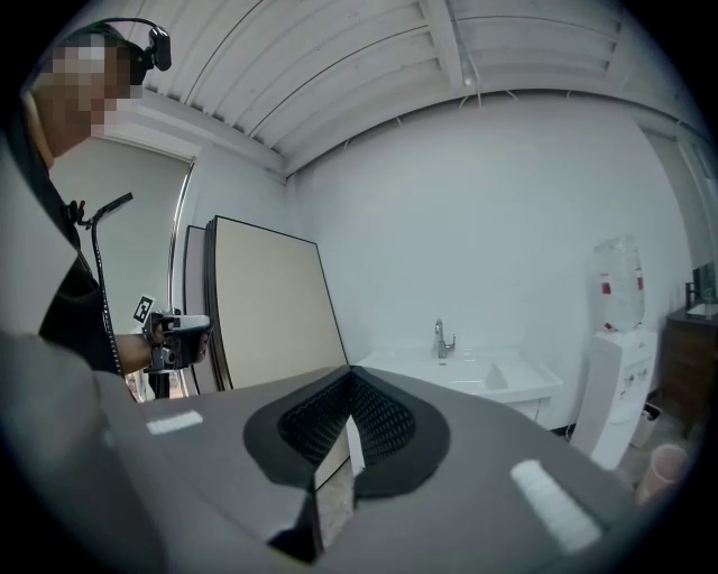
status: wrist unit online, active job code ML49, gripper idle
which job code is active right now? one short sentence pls The active job code is ML49.
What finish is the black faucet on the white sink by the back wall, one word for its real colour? Silver
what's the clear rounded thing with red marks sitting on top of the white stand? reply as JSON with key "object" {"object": "water jug"}
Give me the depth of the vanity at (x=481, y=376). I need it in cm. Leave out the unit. 66.5
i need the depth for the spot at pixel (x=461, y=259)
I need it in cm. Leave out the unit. 100.2
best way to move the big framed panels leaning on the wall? Hold both side edges, keep upright
